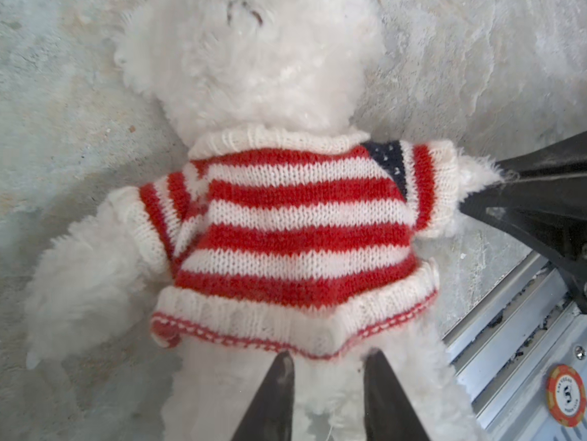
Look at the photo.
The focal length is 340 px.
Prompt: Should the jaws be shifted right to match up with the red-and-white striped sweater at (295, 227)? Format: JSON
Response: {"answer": false}

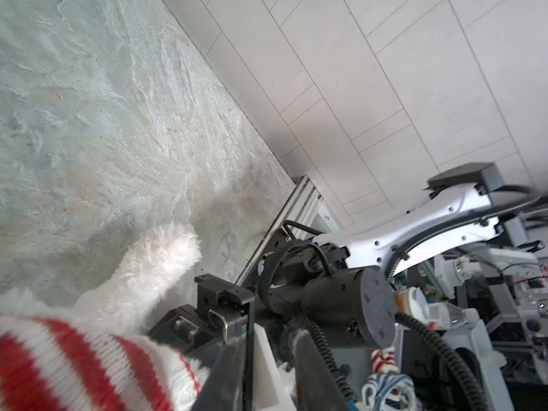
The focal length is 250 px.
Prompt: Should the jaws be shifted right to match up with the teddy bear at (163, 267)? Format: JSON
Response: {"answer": false}

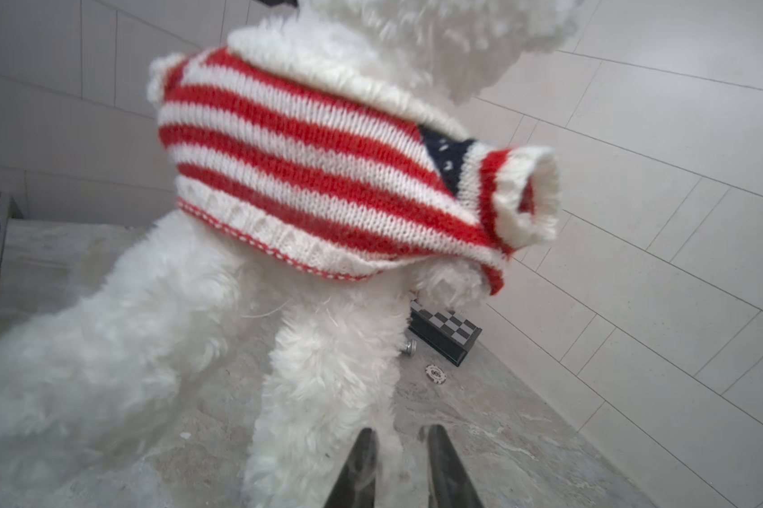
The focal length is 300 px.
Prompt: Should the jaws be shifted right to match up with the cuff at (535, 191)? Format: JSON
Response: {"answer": true}

